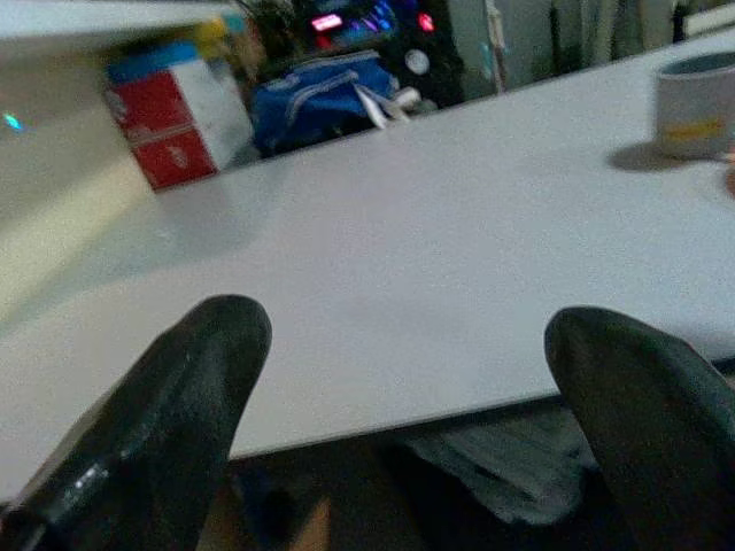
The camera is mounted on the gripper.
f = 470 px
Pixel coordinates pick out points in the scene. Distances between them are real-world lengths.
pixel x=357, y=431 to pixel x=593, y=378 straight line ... 7.9 inches
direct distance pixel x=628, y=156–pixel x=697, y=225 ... 6.2 inches
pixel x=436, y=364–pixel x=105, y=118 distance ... 32.1 inches
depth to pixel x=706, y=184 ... 16.0 inches
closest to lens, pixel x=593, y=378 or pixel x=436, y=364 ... Pixel x=593, y=378
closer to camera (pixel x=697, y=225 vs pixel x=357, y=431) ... Pixel x=357, y=431
